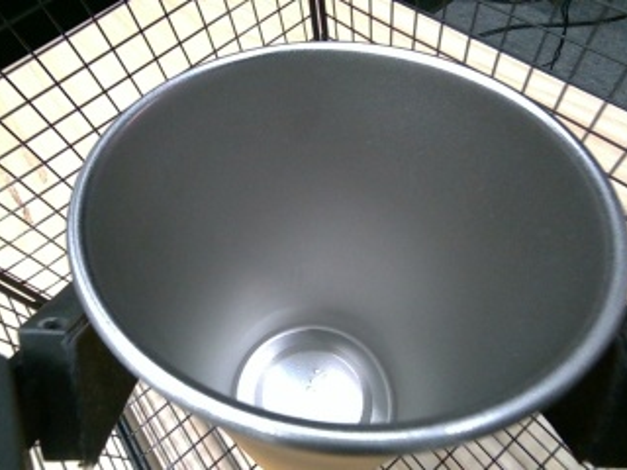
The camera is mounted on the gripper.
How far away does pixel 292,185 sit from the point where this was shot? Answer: Approx. 0.100 metres
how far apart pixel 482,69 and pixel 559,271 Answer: Approx. 0.285 metres
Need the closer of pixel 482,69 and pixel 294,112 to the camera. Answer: Pixel 294,112
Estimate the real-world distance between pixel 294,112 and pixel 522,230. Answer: Approx. 0.049 metres
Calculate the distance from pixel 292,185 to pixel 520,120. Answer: Approx. 0.048 metres
